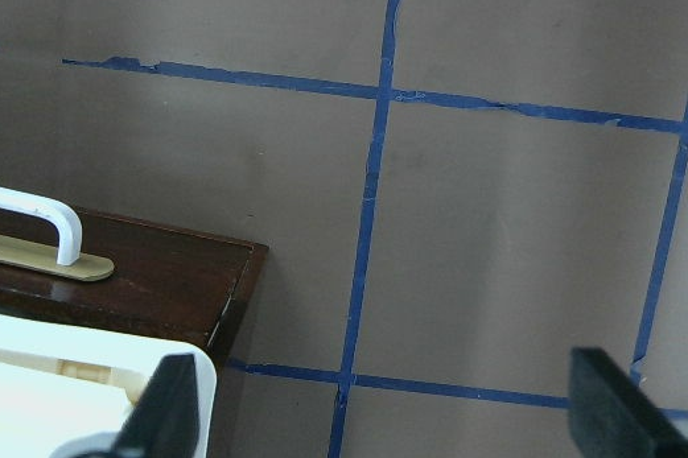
The horizontal offset in the image from the tool tip to the white handle is 163 millimeters to the left.
In the eye-in-hand camera, the up/down gap between the gripper's aim and the white handle is 9 millimeters up.
The fingertips would draw level with the white handle after a forward move of 164 millimeters.
